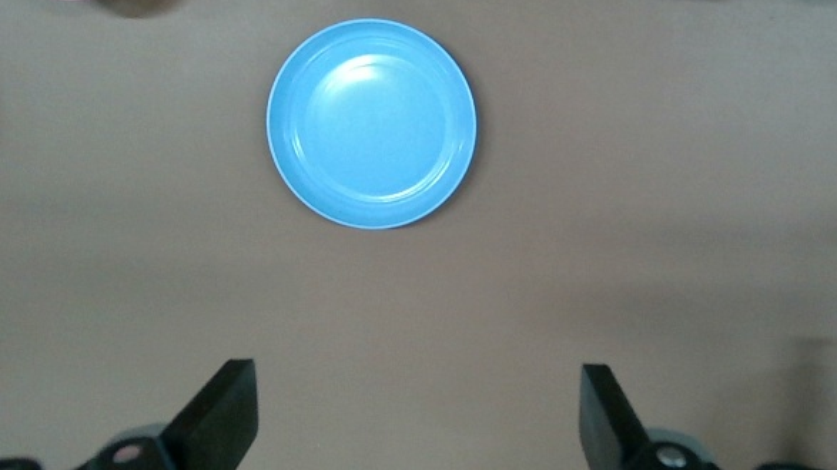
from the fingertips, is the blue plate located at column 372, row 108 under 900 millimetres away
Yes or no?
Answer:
yes
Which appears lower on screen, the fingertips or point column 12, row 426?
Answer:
point column 12, row 426
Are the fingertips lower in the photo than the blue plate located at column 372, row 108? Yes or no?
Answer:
yes
